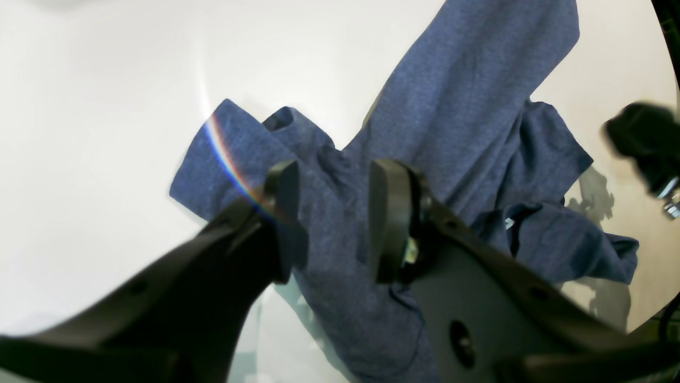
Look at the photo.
- point (477,292) depth estimate: 6.9 cm.
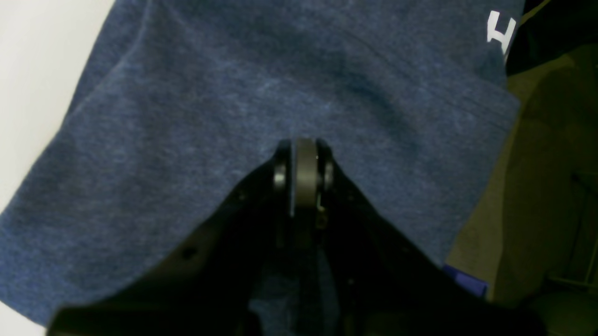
- point (51,71) depth estimate: 13.6 cm.
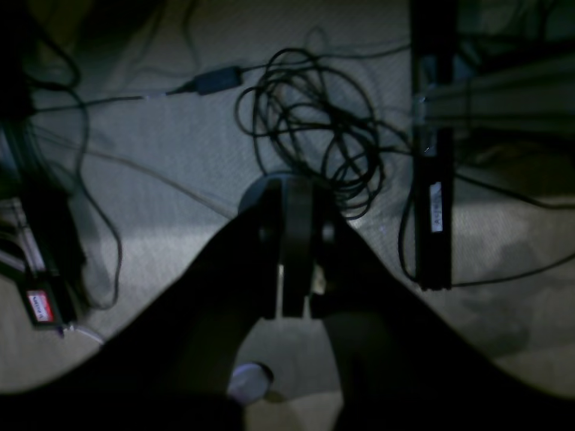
- point (290,21) depth estimate: 22.4 cm.
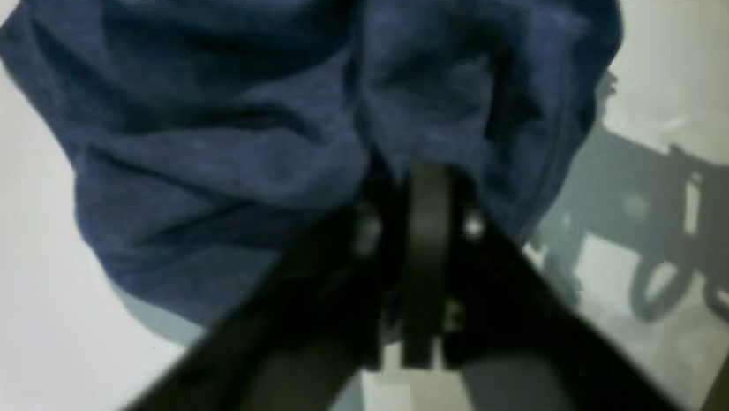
- point (6,317) depth estimate: 19.8 cm.
